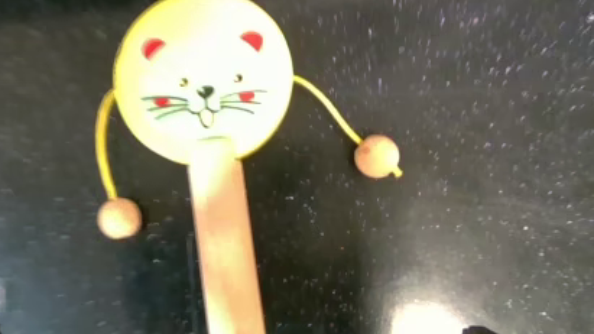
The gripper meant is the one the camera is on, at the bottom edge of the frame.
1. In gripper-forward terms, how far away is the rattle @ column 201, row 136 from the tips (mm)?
38mm
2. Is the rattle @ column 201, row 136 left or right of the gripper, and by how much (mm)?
Left: 8mm
